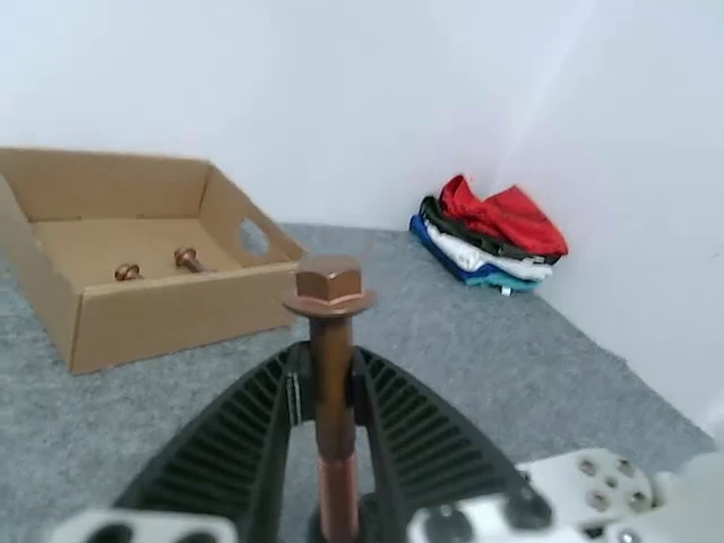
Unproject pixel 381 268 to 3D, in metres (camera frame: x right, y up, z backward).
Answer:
(0.027, 0.003, -0.634)

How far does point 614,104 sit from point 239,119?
48.6 centimetres

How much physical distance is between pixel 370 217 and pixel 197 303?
1.292 ft

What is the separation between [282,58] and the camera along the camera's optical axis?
0.51 metres

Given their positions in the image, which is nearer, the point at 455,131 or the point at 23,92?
the point at 23,92

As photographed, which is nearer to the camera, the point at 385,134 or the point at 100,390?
the point at 100,390

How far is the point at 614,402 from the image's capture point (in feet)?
1.90

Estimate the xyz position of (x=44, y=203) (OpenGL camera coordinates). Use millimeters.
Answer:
(-264, 57, -429)

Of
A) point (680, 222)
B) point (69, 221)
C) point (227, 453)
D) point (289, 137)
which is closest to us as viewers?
point (227, 453)

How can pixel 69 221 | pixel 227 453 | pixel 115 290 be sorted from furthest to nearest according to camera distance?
pixel 69 221 → pixel 115 290 → pixel 227 453

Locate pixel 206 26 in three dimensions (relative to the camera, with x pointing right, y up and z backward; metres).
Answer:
(-0.137, 0.218, -0.457)

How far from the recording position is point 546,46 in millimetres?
711

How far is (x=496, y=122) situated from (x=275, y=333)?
491 millimetres

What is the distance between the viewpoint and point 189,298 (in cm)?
35.0

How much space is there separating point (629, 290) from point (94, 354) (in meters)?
0.63

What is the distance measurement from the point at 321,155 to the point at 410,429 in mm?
541

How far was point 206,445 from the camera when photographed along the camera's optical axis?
9.1 cm

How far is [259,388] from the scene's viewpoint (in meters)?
0.11

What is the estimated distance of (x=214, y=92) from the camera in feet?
1.63

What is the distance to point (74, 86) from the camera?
429mm

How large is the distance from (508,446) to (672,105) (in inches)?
18.39

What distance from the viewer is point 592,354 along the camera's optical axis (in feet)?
2.18

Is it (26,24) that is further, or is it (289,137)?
(289,137)
